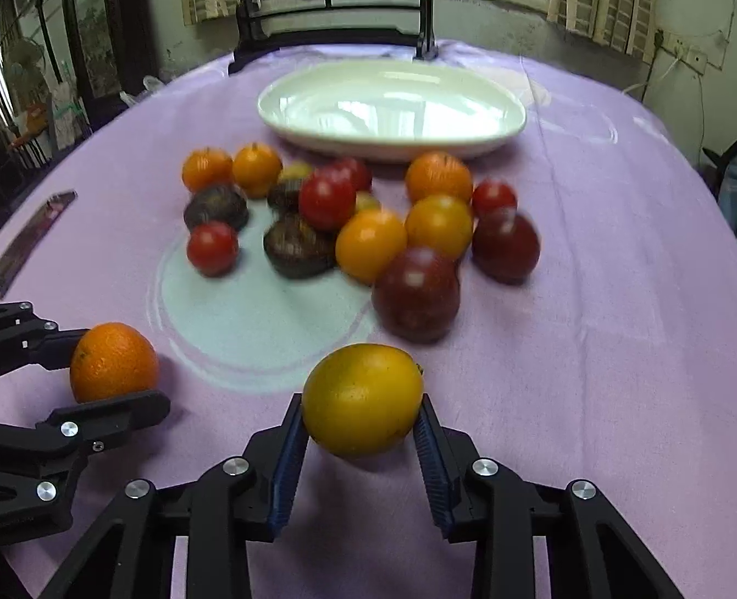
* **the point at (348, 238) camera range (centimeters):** 16.8
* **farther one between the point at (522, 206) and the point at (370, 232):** point at (522, 206)
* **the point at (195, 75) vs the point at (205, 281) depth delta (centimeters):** 29.8
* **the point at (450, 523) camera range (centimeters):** 6.2
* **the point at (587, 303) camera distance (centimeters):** 16.9
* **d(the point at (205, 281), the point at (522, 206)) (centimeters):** 22.0
